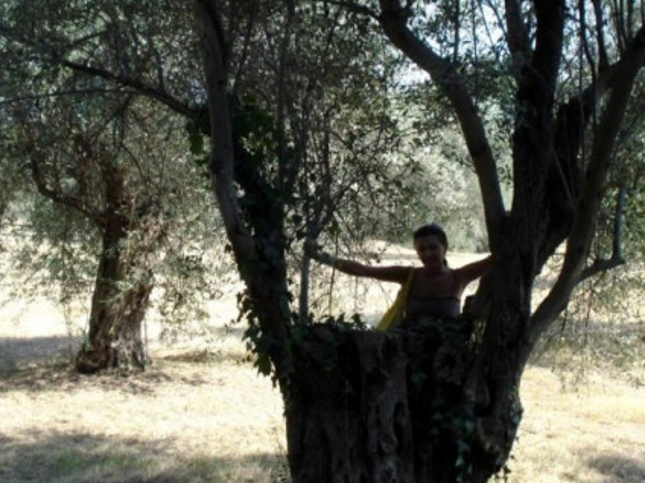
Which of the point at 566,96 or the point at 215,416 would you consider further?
the point at 215,416

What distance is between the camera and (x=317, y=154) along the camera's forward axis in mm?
5737

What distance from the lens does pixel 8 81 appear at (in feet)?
20.1

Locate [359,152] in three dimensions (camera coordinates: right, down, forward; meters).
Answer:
(0.23, -0.55, 6.01)

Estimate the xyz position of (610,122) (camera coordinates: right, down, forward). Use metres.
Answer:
(1.47, -0.61, 5.05)

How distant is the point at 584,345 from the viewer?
29.5 ft

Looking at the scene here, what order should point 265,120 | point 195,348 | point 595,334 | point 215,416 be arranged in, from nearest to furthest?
point 265,120 < point 595,334 < point 215,416 < point 195,348

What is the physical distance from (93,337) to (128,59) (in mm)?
9074

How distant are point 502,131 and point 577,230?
998 mm

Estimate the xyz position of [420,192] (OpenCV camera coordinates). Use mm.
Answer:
(703, -356, 7054)

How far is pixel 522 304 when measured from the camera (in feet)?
18.0

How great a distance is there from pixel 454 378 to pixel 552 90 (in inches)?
66.6

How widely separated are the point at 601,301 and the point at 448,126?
3.25 meters

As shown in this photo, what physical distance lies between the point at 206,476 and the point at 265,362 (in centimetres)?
465

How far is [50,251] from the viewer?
44.5 feet

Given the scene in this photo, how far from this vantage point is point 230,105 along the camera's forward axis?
5333 mm

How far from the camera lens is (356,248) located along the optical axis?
644 centimetres

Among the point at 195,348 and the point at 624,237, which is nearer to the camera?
the point at 624,237

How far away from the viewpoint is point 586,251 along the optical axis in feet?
17.5

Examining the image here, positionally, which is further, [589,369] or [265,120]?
[589,369]

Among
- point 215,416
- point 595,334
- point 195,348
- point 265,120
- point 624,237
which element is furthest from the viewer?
point 195,348

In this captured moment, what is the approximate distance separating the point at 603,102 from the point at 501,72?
1.57 metres

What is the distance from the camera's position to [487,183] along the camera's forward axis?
5.52 metres
